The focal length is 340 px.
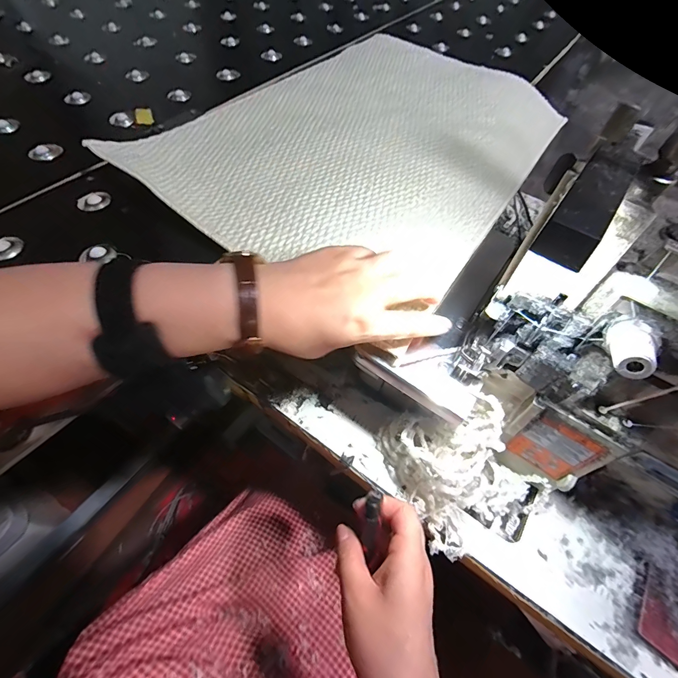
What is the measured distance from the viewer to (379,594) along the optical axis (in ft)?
0.71

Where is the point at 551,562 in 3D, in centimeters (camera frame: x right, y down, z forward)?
(18.6, 19.6, 29.8)

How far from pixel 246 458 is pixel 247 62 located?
37.24 inches

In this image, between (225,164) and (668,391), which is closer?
(668,391)

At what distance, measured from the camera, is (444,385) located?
0.28 metres

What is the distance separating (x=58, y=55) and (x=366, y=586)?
0.85 meters

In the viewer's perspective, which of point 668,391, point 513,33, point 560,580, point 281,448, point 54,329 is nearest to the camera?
point 54,329

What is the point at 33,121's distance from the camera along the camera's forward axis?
1.501 feet

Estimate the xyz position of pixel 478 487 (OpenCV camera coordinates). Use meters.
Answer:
(0.125, 0.132, 0.305)

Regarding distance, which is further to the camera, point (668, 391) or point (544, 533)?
point (544, 533)

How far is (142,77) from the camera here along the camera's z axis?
0.53 metres

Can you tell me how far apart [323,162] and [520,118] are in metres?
0.32

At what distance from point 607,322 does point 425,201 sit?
231 mm

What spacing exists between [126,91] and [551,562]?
788 millimetres

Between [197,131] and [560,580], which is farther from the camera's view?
[197,131]

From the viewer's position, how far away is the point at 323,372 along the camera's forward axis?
1.254 feet

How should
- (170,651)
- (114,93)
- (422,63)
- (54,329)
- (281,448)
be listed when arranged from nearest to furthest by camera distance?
(54,329) < (170,651) < (114,93) < (422,63) < (281,448)

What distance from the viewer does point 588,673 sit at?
0.51 meters

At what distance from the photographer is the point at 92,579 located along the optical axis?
841 millimetres

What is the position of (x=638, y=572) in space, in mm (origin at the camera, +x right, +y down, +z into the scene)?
(261, 203, 296)

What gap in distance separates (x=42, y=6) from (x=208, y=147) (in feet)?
2.16

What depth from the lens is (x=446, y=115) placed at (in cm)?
48.1

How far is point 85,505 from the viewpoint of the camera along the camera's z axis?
0.74 m
